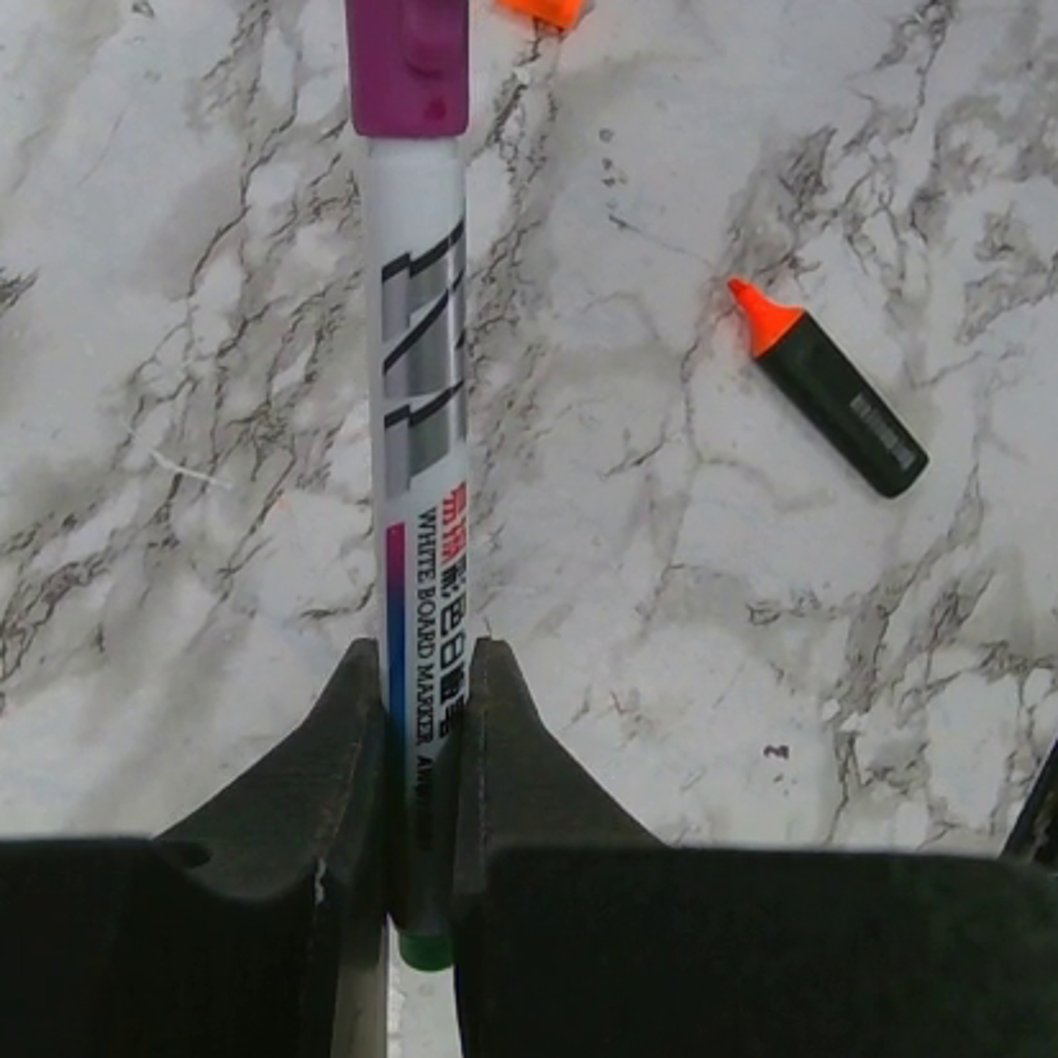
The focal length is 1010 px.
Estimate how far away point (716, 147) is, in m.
0.39
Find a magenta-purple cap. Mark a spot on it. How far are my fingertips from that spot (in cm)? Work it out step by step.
Where the fingertips would meet: pixel (439, 665), depth ≈ 14.9 cm
Magenta-purple cap: pixel (406, 1), depth ≈ 8.6 cm
Ahead = object depth − fingertip depth = 8.6 − 14.9 = -6.3 cm
Right of the fingertips ≈ 0.0 cm
Down from the fingertips ≈ -6.5 cm
Total distance = √(ahead² + right² + down²) = √((-6.3)² + 0.0² + (-6.5)²) = 9.1 cm
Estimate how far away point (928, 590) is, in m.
0.37
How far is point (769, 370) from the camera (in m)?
0.36
